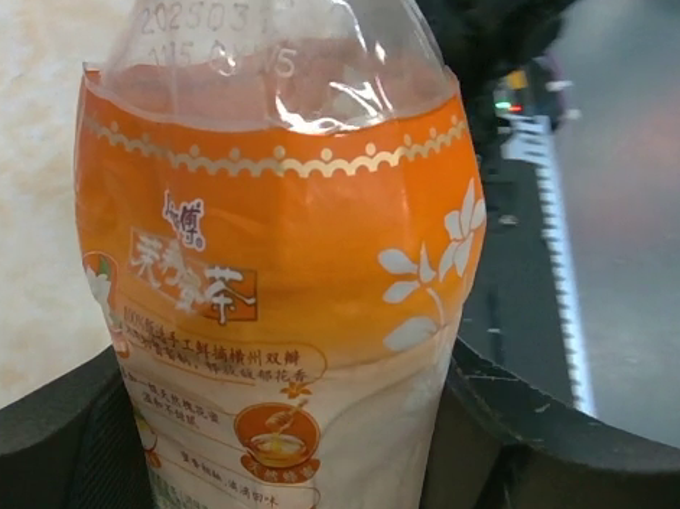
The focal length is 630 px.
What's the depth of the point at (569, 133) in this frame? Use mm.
546 mm
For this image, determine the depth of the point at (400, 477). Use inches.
4.0 in
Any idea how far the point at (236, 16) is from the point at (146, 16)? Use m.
0.014 m
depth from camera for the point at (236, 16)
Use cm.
7.4 cm
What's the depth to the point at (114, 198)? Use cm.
7.8 cm
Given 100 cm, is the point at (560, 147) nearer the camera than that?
yes
